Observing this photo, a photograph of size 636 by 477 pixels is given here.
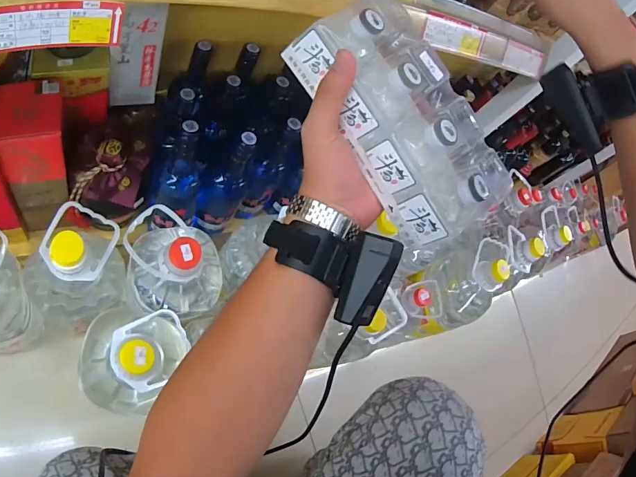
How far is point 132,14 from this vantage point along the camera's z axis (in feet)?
1.444

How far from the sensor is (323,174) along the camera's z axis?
12.42 inches

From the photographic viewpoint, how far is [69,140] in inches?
21.30

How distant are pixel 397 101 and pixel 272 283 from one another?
162 mm

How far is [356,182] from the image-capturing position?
12.79 inches

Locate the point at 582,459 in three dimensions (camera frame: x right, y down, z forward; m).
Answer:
(0.752, 0.594, 0.883)

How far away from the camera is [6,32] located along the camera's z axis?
0.199 metres

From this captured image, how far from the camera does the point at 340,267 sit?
1.054ft

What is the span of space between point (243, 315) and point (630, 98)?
318 millimetres

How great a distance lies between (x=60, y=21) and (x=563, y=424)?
4.798 ft

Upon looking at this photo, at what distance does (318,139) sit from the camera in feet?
1.002

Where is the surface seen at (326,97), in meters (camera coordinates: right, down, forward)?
(0.007, -0.100, 0.290)

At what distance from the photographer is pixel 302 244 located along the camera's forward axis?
31.3cm

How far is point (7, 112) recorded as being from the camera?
16.41 inches

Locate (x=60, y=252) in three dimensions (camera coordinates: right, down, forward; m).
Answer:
(-0.298, 0.018, 0.429)

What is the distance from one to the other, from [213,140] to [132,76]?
0.601 ft

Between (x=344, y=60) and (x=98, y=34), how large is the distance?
0.568ft
